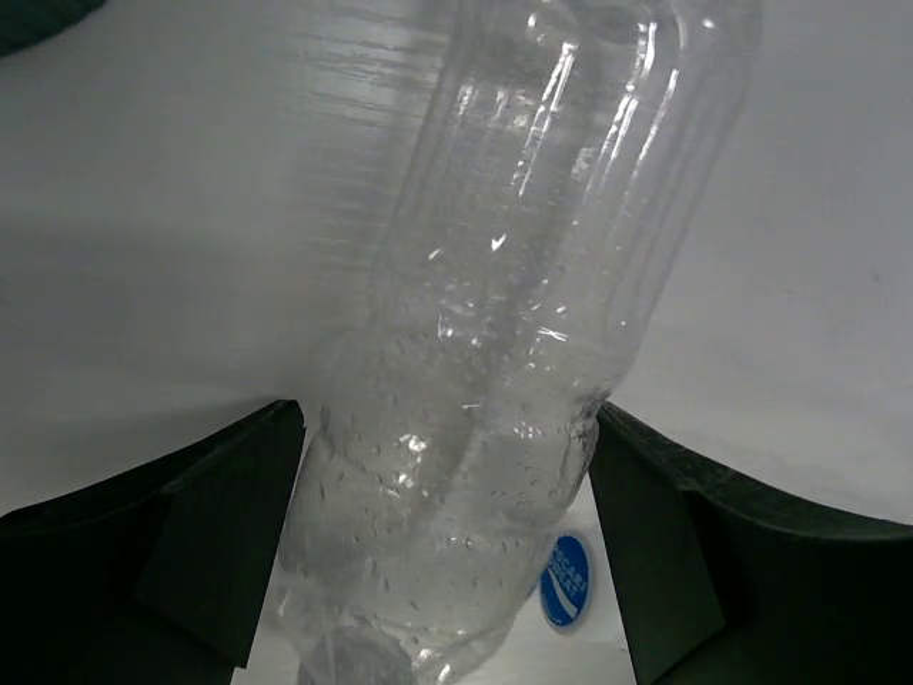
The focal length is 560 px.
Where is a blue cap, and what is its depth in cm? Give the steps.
Position in the image: (565, 582)
Edge pixels: (565, 533), (565, 630)
Span in pixels = 630 - 533 = 97 px
Physical span ~ 2.7 cm
Depth = focal length * physical span / span in pixels = 560 * 2.7 / 97 = 15.6 cm
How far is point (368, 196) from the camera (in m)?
0.147
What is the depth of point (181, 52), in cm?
12.7
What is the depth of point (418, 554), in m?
0.152
